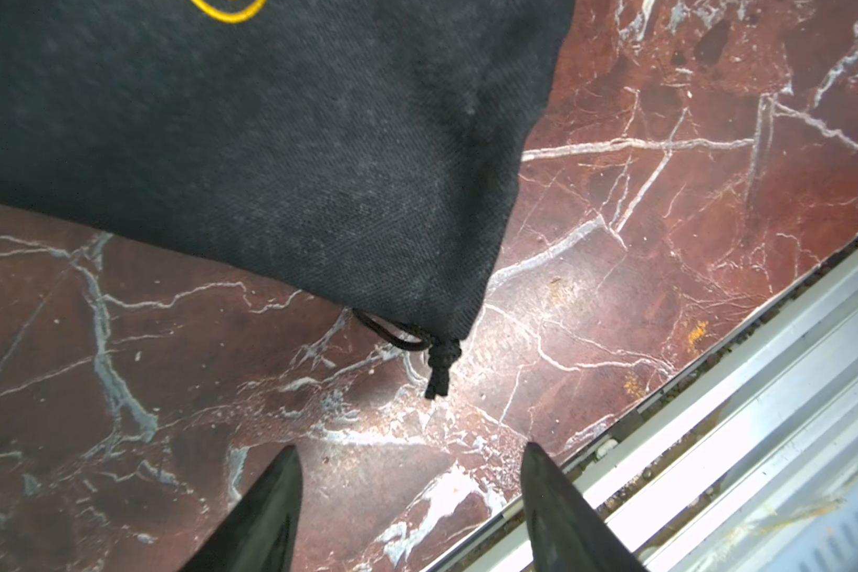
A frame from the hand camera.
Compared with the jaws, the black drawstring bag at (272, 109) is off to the left.
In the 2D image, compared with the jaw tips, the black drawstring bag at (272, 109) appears higher.
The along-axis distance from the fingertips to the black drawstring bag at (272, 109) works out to 6.8 cm.
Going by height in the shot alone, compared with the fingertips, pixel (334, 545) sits lower.
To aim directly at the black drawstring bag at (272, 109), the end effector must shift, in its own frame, up.
